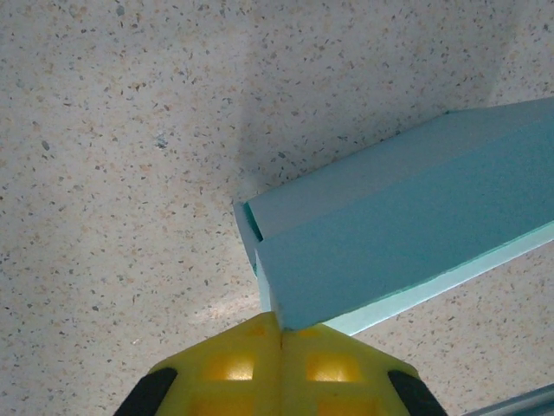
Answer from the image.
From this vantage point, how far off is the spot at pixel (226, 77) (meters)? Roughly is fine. Around 0.20 m.
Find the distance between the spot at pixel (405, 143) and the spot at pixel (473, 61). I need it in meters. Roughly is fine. They're about 0.08 m apart.
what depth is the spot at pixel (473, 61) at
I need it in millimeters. About 214 mm.
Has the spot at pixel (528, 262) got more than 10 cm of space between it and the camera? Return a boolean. True
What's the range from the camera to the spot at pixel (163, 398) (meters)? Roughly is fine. Around 0.05 m.
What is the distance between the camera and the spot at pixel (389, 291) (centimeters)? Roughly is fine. 9 cm, roughly.
